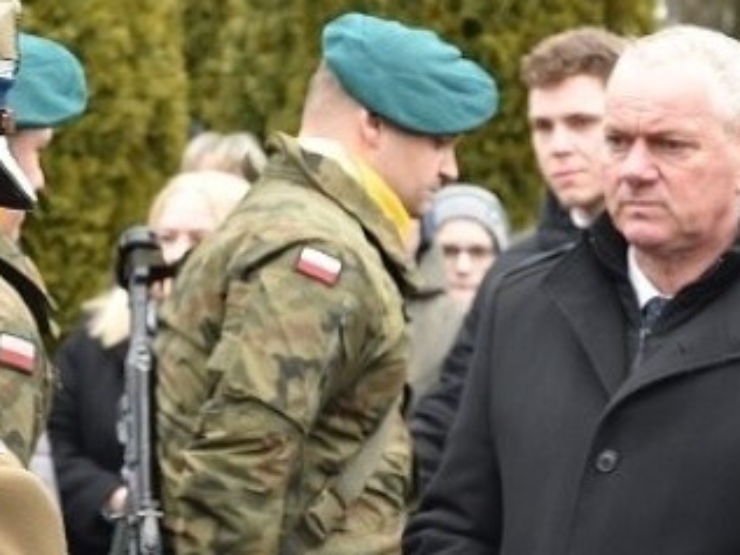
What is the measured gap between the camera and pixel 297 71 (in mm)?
12553

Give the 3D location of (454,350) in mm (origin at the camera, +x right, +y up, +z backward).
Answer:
(204, -179, -6799)

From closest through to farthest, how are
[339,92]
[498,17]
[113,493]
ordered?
[339,92] < [113,493] < [498,17]

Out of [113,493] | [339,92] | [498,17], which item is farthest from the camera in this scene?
[498,17]

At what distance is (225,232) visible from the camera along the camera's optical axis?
18.8ft

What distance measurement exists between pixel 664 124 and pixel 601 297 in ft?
1.32

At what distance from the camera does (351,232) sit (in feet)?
18.9

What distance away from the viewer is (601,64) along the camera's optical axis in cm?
771

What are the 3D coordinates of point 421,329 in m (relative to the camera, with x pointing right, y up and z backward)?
(0.16, -0.17, -8.91)

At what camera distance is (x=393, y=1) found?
39.9 ft

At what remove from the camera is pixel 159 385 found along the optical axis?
5.87 meters

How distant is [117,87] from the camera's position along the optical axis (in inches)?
358

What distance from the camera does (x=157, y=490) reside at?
227 inches

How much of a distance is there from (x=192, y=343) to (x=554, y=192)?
2.52m

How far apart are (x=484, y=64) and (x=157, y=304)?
4.87 metres

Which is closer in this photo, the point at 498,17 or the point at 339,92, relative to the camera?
the point at 339,92

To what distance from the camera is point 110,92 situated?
29.8 feet

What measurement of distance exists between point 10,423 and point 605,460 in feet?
3.63

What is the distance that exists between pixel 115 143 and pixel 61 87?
297 centimetres

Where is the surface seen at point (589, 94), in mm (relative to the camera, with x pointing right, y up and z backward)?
(607, 507, -7754)

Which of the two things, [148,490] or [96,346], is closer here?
[148,490]

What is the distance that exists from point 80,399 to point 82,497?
370 mm

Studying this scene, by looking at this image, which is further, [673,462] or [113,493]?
[113,493]
